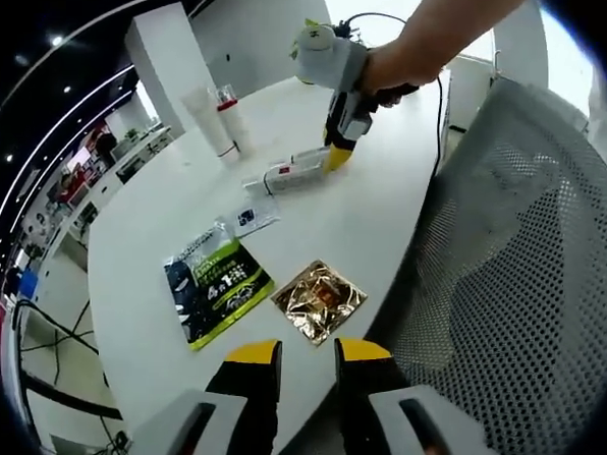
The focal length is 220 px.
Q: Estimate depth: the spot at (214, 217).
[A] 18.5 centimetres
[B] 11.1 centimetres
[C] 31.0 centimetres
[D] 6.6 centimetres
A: C
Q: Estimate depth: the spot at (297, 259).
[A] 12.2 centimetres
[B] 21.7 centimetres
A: B
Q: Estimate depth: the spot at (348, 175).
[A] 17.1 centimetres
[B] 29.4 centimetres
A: B
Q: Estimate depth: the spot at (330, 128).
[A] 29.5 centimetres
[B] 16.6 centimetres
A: A
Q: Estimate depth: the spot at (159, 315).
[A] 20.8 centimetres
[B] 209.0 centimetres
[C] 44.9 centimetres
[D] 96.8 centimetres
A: A
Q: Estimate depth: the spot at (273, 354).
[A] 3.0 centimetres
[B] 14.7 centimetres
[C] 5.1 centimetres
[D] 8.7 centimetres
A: D
